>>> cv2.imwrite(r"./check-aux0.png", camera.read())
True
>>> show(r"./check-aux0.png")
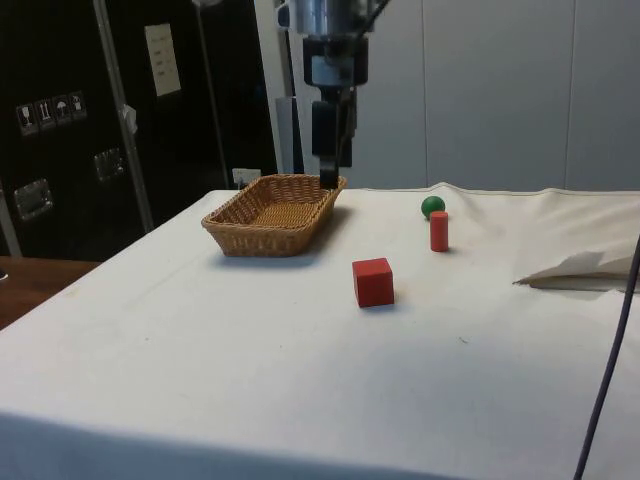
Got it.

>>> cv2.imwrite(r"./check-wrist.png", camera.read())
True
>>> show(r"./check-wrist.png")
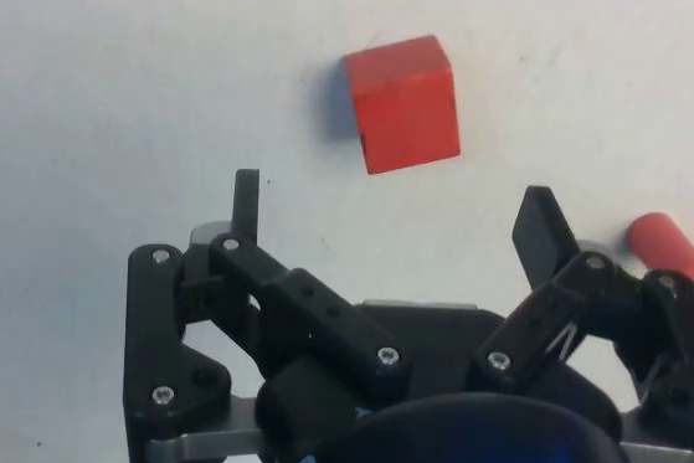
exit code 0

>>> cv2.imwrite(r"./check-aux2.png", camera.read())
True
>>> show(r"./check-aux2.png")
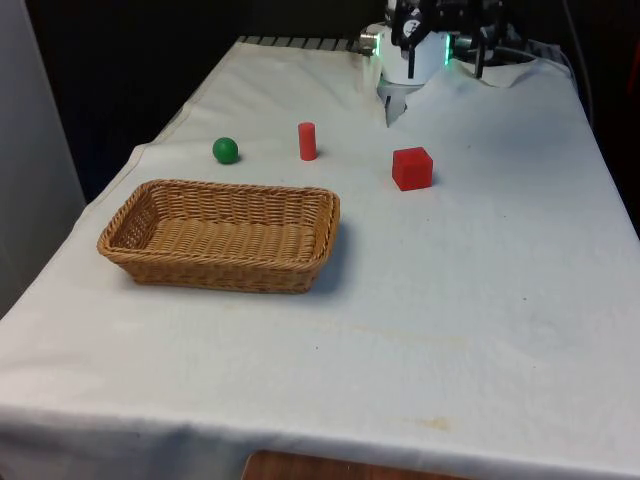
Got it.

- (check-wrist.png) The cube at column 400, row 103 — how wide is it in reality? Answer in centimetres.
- 4.8 centimeters
